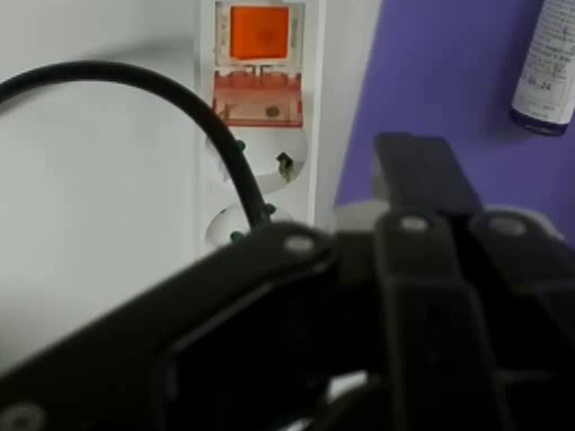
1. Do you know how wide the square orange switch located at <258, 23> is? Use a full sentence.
The width across the square orange switch located at <258, 23> works out to 21 millimeters.
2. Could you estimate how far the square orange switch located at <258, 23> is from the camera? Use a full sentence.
The camera depth at the square orange switch located at <258, 23> is 306 millimeters.
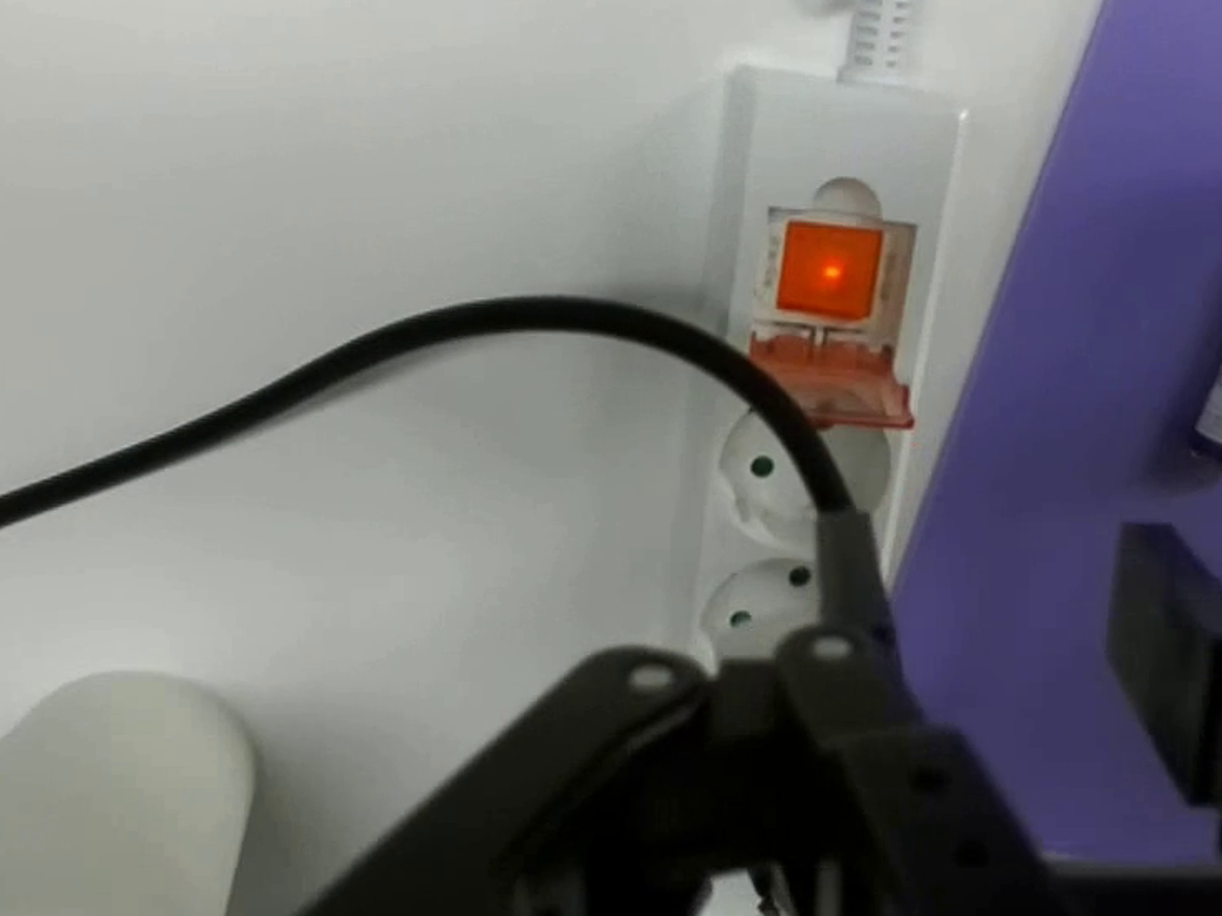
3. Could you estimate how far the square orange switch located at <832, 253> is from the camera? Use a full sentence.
The camera depth at the square orange switch located at <832, 253> is 268 millimeters.
